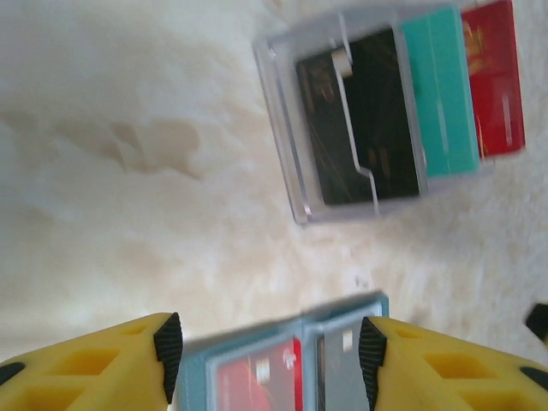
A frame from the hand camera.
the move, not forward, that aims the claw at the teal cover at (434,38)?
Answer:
You'd go 8.5 cm to the right and 7.5 cm up.
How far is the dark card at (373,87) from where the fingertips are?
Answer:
approx 13.2 cm
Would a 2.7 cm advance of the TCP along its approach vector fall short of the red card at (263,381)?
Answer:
yes
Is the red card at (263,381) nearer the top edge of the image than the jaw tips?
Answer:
No.
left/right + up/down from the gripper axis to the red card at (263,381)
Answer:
To center the red card at (263,381) on the tool axis, the gripper moves 0.4 cm to the left and 8.7 cm down.
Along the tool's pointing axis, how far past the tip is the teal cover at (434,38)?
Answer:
Something like 12.8 cm.
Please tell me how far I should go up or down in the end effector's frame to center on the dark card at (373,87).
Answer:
The up/down move of the end effector in its own frame that lines it up with the dark card at (373,87) is 5.2 cm up.
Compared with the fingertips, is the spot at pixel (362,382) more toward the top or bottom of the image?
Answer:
The spot at pixel (362,382) is closer to the bottom edge than the fingertips.
